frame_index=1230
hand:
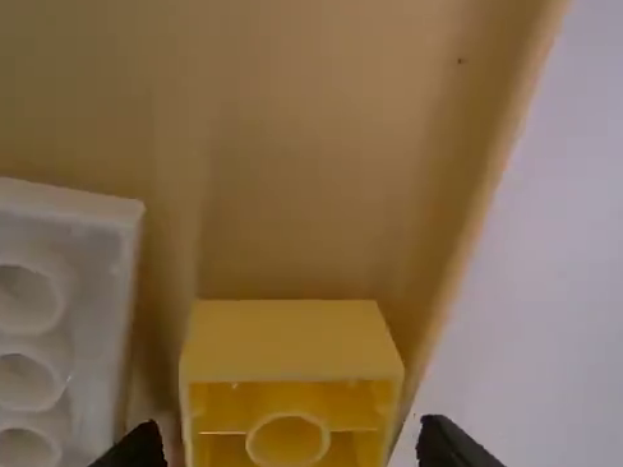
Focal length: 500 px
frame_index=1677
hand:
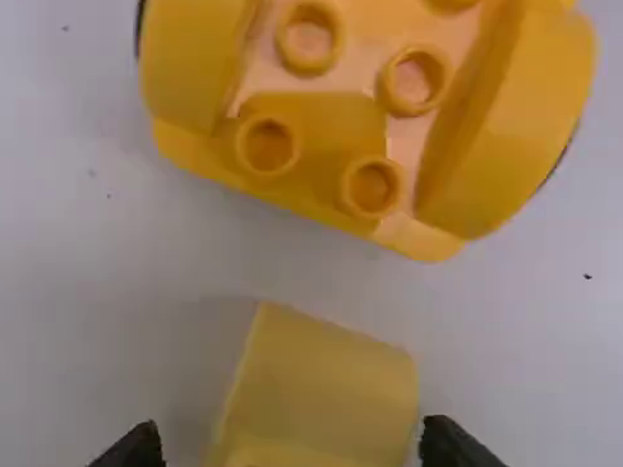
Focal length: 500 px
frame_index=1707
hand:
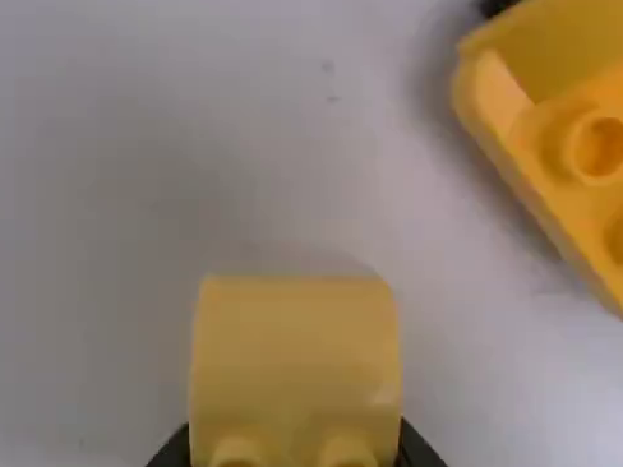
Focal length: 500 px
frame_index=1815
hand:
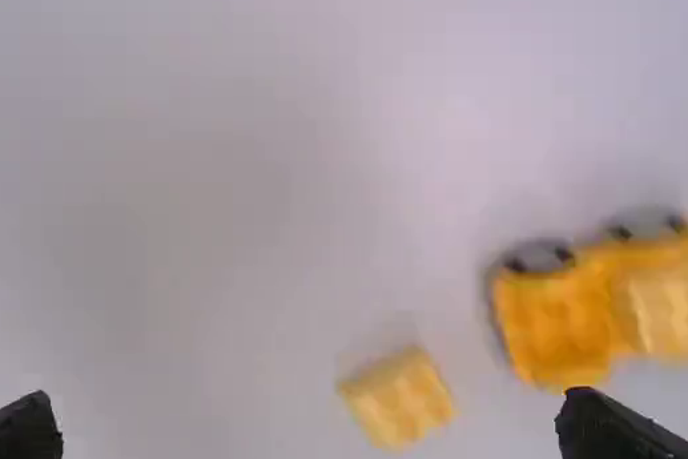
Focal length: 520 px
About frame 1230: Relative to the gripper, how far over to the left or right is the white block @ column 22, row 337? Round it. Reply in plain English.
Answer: 4 centimeters to the left to line up with the white block @ column 22, row 337.
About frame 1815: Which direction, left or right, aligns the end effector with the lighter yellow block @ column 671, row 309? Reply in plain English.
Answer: Right, that's it.
